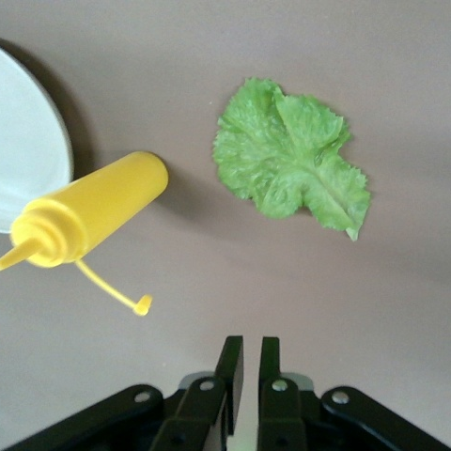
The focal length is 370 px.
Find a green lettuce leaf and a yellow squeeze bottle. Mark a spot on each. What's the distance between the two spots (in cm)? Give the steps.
Green lettuce leaf: pixel (289, 155), depth: about 31.8 cm
Yellow squeeze bottle: pixel (88, 211), depth: about 24.4 cm
Gap in the image plane: about 14.8 cm
Depth gap = 31.8 - 24.4 = 7.4 cm
Straight-line distance = sqrt(gap in the image plane^2 + depth gap^2) = sqrt(14.8^2 + 7.4^2) = 16.5 cm
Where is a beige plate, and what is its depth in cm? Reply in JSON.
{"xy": [12, 141], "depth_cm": 35.4}
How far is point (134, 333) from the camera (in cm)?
45.6
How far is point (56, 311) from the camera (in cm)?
46.2
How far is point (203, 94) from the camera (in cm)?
31.4
